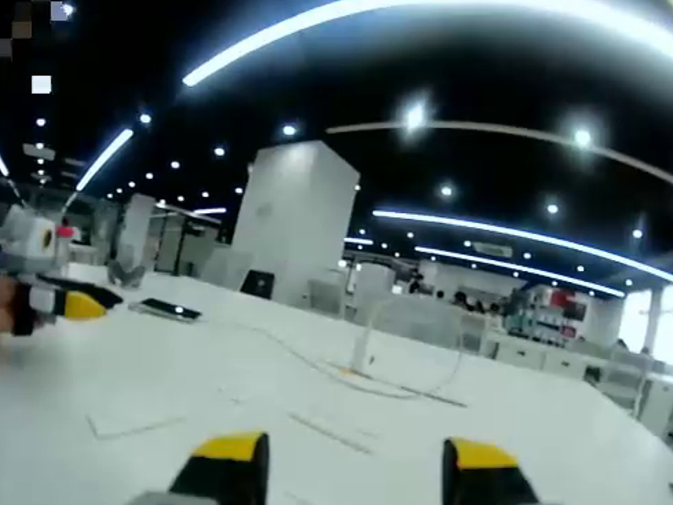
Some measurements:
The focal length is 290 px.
camera to pixel (467,145) distance pls
Options: 3.06 m | 5.62 m
3.06 m
camera to pixel (585,314) distance pls
Options: 3.76 m | 7.44 m
3.76 m
camera to pixel (558,233) distance pls
Options: 4.00 m | 2.00 m | 1.00 m | 8.02 m
4.00 m
camera to pixel (251,198) distance pls
Options: 2.35 m | 3.73 m
3.73 m
camera to pixel (172,165) distance pls
Options: 18.01 m | 9.05 m | 4.55 m
4.55 m
camera to pixel (424,318) distance pls
Options: 4.50 m | 1.83 m | 2.87 m | 1.17 m
1.17 m
